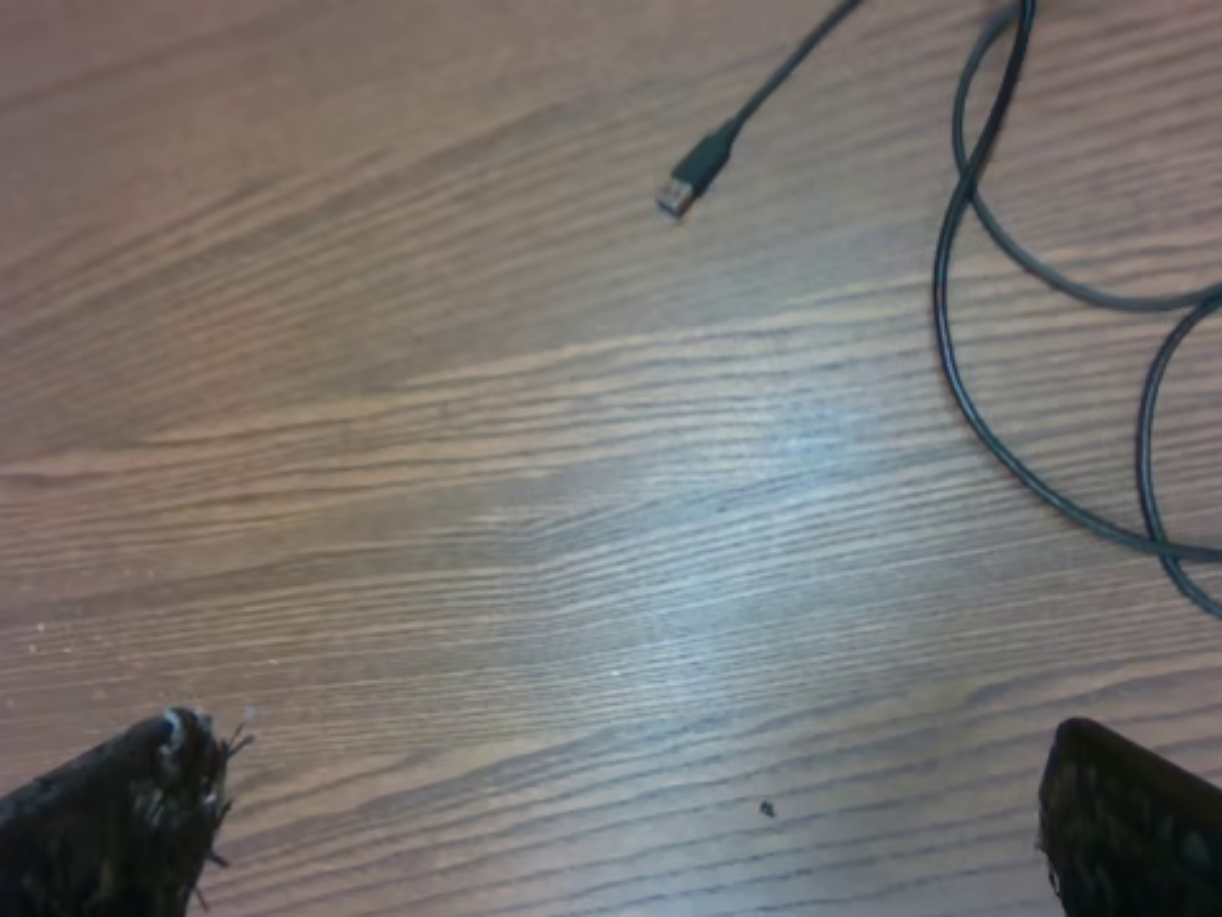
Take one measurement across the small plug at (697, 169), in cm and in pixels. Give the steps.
Real size ≈ 4.8 cm
Edges: (662, 210), (735, 128)
Size in pixels = √((735 - 662)² + (210 - 128)²) = 110 px
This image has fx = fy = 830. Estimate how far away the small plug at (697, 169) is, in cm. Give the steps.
Distance = focal length × real size / size in pixels = 830 × 4.8 / 110 = 36.2 cm
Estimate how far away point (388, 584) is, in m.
0.367
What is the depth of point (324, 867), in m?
0.353
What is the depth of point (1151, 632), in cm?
30.3
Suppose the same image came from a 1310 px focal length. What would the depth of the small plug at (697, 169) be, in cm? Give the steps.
Distance = focal length × real size / size in pixels = 1310 × 4.8 / 110 = 57.2 cm
